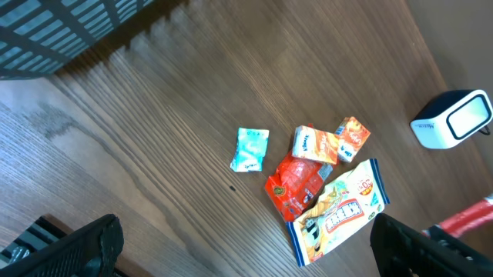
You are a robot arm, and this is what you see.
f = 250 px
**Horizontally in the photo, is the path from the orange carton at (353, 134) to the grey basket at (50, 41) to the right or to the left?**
left

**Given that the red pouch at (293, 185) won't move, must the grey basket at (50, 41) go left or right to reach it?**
right

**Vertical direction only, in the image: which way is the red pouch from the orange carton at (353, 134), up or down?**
down

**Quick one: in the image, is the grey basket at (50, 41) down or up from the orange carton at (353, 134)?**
up

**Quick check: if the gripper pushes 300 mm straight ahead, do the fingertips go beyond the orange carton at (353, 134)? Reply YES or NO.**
NO

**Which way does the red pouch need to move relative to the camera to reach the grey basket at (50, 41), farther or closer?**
closer

